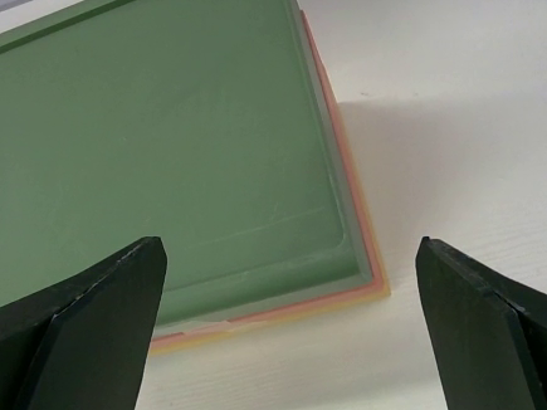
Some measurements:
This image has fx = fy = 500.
[INFO] pixel 191,321 distance to camera: 0.220 m
[INFO] pixel 362,391 camera depth: 0.392 m
[INFO] pixel 177,33 compared to pixel 297,185, nearer: pixel 297,185
